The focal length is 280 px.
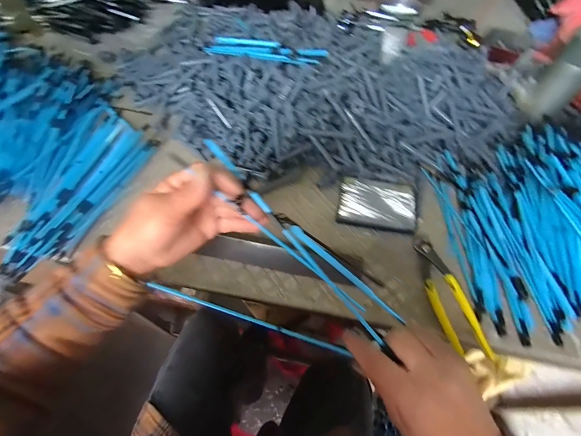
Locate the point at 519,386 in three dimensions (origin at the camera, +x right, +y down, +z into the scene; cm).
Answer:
(61.4, 45.0, 76.0)

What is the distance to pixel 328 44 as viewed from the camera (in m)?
0.618

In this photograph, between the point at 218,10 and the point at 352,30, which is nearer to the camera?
the point at 352,30

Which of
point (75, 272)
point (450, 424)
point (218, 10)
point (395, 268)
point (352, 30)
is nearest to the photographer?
point (450, 424)

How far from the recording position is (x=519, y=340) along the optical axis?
354 mm

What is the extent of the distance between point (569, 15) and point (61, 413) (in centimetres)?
163.7

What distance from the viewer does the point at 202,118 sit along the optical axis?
559mm

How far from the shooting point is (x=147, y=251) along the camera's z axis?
0.256 meters

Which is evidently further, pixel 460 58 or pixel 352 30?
pixel 352 30

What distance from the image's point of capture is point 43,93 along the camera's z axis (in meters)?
0.537

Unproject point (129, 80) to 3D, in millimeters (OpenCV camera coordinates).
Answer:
(-368, -315, 650)

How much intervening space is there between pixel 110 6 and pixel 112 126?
0.616 meters

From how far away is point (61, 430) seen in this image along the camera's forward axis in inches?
28.62

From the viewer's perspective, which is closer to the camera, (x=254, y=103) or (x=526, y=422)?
(x=254, y=103)

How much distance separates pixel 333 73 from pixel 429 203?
30.6 centimetres

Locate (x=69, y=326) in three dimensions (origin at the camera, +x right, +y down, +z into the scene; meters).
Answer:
(-0.197, 0.097, 0.254)

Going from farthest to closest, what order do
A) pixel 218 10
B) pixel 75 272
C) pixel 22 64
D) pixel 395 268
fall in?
1. pixel 218 10
2. pixel 22 64
3. pixel 395 268
4. pixel 75 272

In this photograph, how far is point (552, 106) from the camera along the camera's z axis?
1.724 ft

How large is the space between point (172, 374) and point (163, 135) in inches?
18.10

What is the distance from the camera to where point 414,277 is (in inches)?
15.88

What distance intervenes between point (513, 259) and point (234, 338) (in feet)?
1.637

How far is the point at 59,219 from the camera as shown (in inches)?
16.29

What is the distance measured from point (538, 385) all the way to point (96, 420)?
1.166 m
